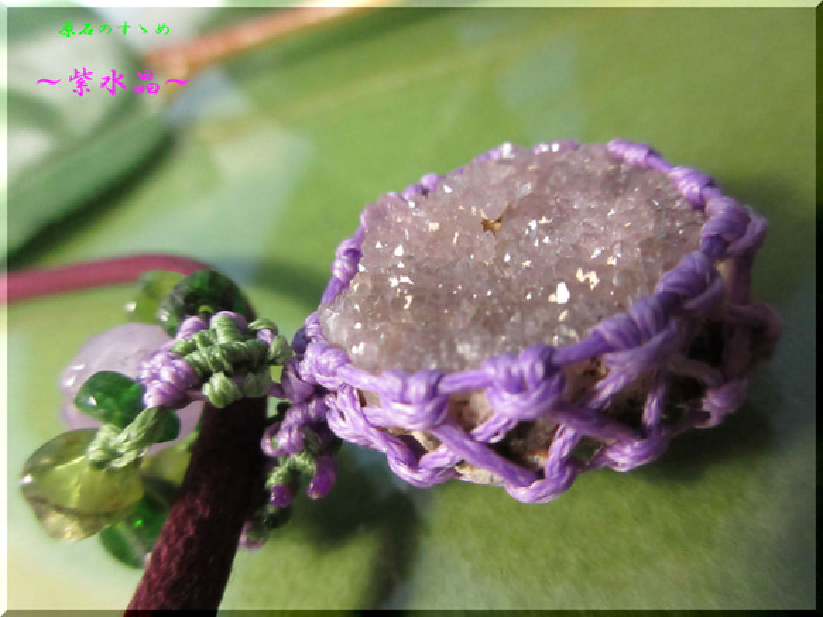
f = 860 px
(1) Which one is less deep in the scene, the macrame pendant or point <802, 4>?
a: the macrame pendant b: point <802, 4>
Solution: a
(2) Depth to the brown leather cord at pixel <208, 514>, please.
a: 5.3 centimetres b: 11.3 centimetres c: 2.5 centimetres d: 1.2 centimetres
Solution: a
(3) Range to the green bead at pixel <76, 487>?
a: 8.5 centimetres b: 5.2 centimetres
Solution: b
(4) Estimate the camera's range to the lavender bead at pixel <119, 360>.
a: 9.0 centimetres b: 14.1 centimetres c: 22.0 centimetres d: 5.7 centimetres
Solution: d
(5) how far away is point <650, 239> from the camera in this shot
a: 7.9 centimetres b: 3.1 centimetres c: 12.7 centimetres d: 5.0 centimetres
Solution: d
(6) Estimate the distance between the camera and point <693, 129>.
a: 2.7 centimetres b: 7.3 centimetres c: 4.5 centimetres
Solution: b
(7) How far does the camera sit from point <734, 486>?
a: 5.6 centimetres b: 2.2 centimetres c: 3.5 centimetres
Solution: a
